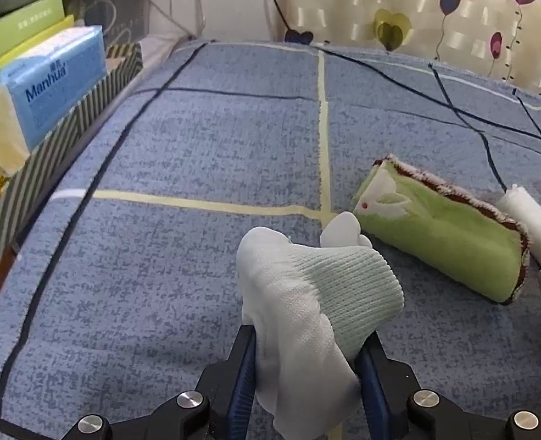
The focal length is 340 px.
Input: Estimate the camera's range to the spot at pixel (430, 182).
Output: 0.189 metres
Input: For this image, is the spot at pixel (124, 199) less than 0.38 metres away from the camera? Reply YES or NO.
Output: YES
Input: What's the camera depth reading for the spot at pixel (374, 111)?
Output: 0.305 metres
Input: For this image, determine the depth of the spot at pixel (523, 250).
Output: 0.157 metres
